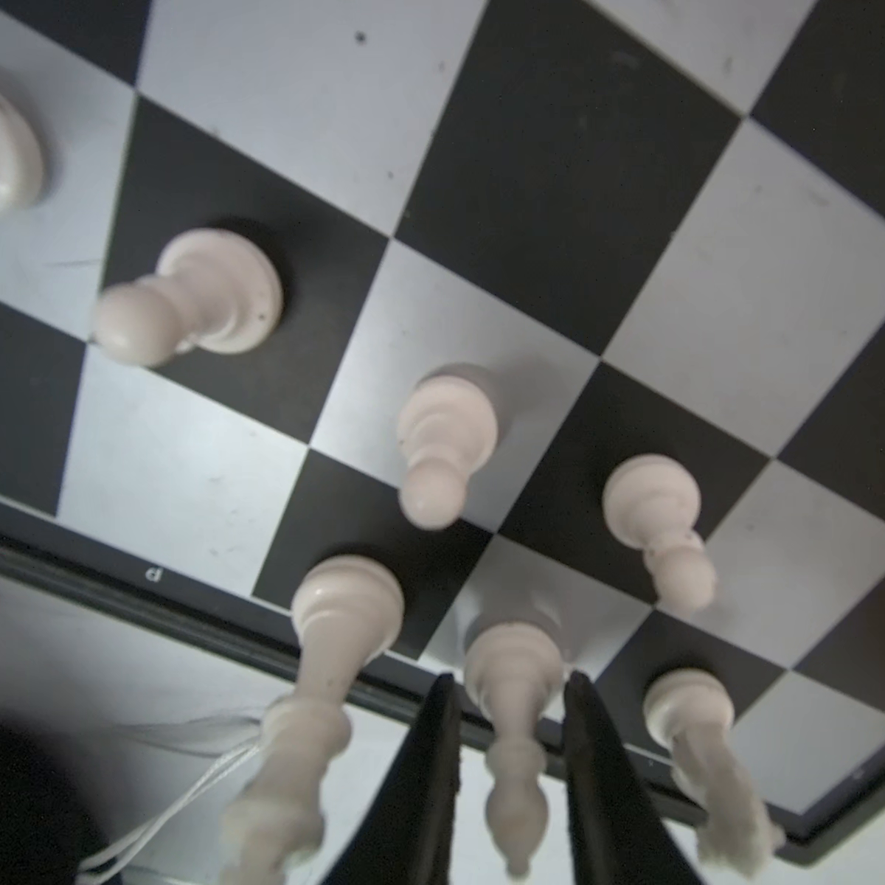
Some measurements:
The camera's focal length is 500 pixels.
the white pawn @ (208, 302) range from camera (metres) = 0.06
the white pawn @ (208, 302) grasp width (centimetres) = 2
